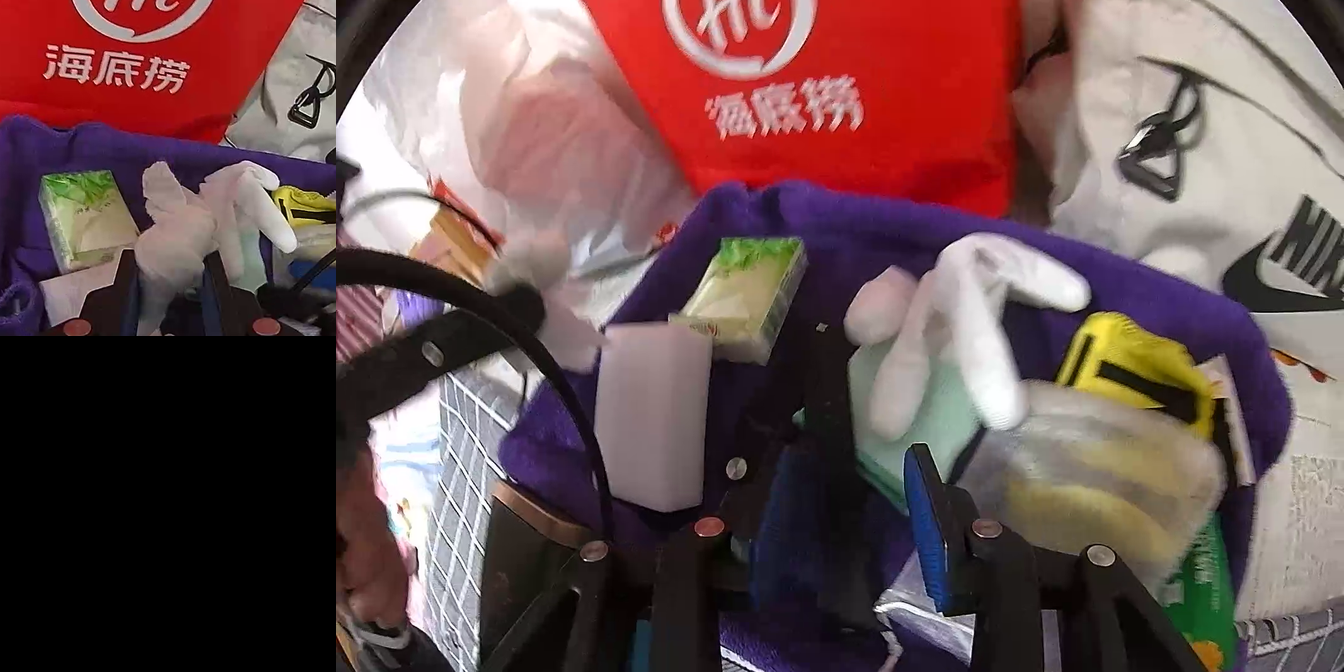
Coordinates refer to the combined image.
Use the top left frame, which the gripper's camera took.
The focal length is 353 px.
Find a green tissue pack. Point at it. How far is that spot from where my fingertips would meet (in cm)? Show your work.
Where the fingertips would meet: pixel (167, 263), depth ≈ 13.1 cm
Green tissue pack: pixel (87, 221), depth ≈ 21.0 cm
Forward = object depth - fingertip depth = 21.0 - 13.1 = 7.9 cm
Right of the fingertips ≈ -5.0 cm
Down from the fingertips ≈ -0.4 cm
Distance = sqrt(forward^2 + right^2 + down^2) = sqrt(7.9^2 + (-5.0)^2 + (-0.4)^2) = 9.4 cm
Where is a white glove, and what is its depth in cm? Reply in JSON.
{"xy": [192, 227], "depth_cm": 12.3}
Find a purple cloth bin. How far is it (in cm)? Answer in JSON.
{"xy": [4, 210], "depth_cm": 19.8}
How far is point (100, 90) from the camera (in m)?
0.234
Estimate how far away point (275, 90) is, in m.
0.309
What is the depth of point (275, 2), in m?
0.207
